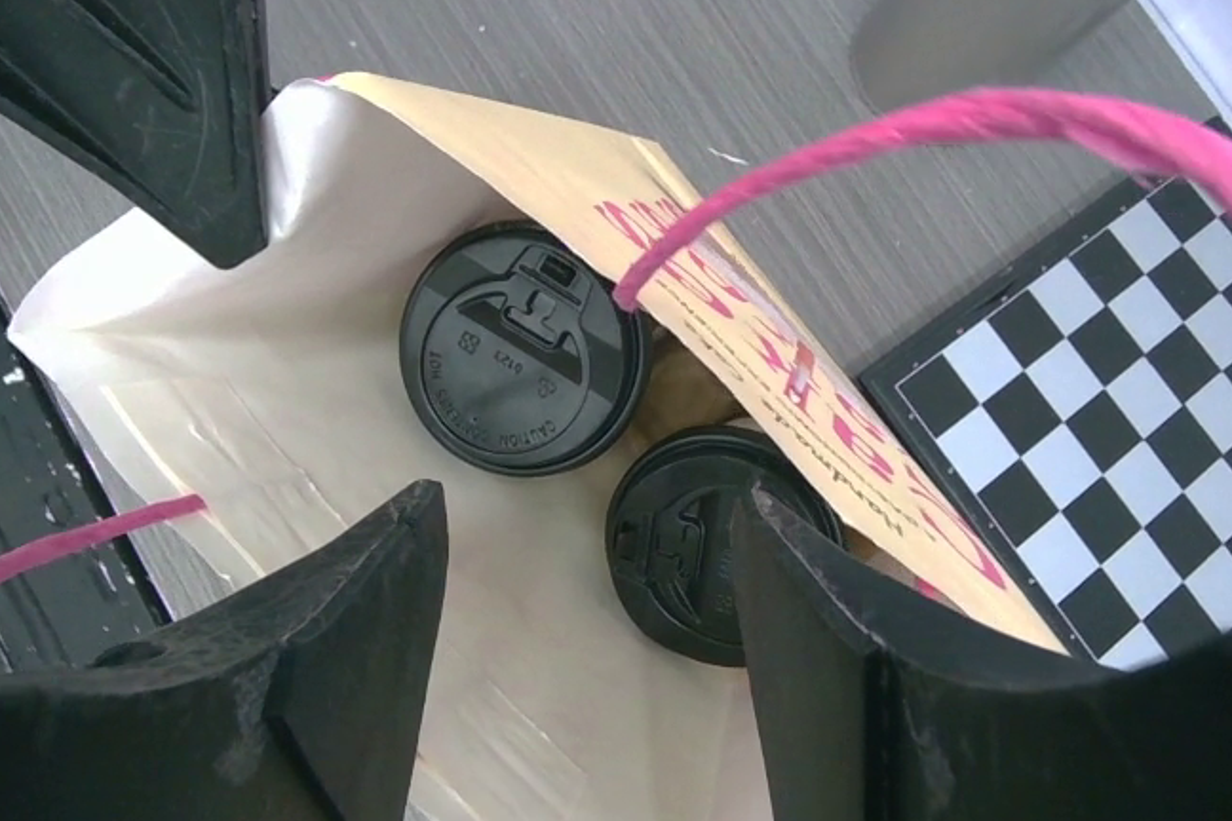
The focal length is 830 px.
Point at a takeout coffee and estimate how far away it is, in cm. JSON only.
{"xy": [521, 343], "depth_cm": 28.7}
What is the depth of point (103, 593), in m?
0.380
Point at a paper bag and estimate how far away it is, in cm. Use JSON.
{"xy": [225, 375], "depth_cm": 22.3}
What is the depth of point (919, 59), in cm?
45.6
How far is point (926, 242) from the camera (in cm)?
48.9
